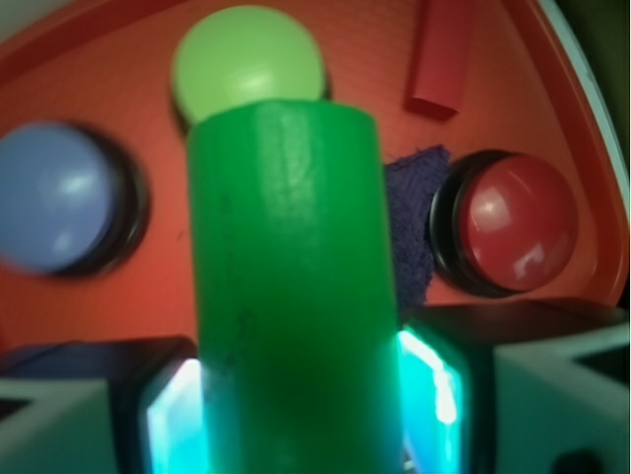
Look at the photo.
The real-world distance between the spot at (493, 85) and the spot at (175, 235) is approximately 8.5 in.
The spot at (33, 165) lies at roughly 5.6 in from the camera.
The spot at (321, 92) appears at a camera distance of 6.0 in.
